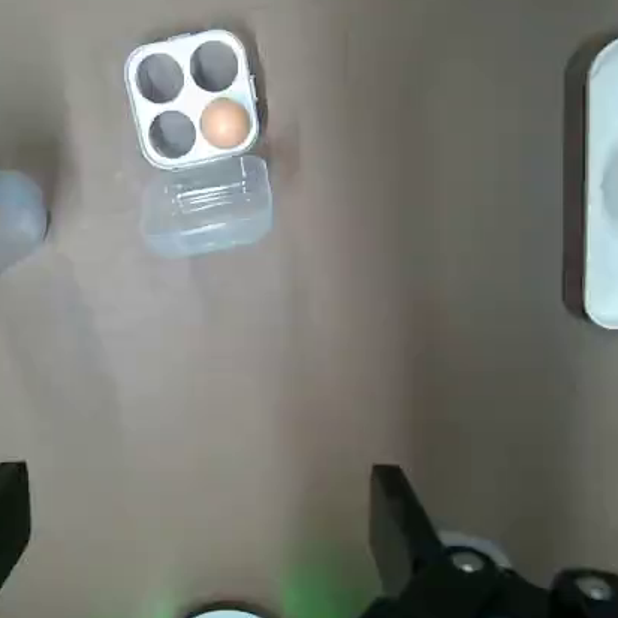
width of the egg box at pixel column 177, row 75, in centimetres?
10.6
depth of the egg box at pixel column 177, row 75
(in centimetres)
49.6
